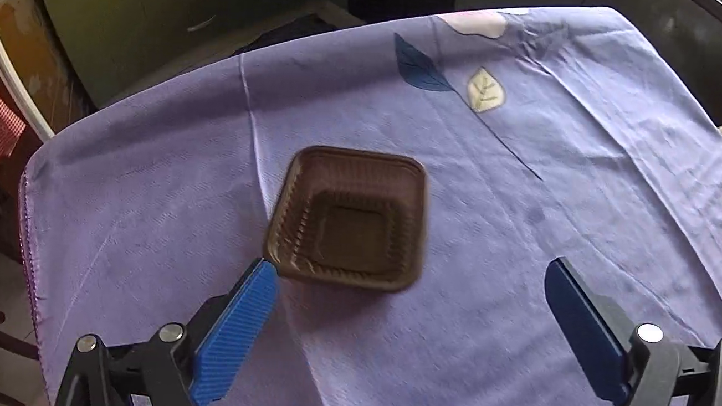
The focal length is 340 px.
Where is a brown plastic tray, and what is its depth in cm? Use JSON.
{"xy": [349, 215], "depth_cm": 17.4}
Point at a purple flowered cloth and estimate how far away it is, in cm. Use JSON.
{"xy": [445, 400], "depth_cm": 12.4}
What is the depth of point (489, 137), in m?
0.22
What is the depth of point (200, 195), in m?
0.17
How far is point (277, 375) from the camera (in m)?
0.12
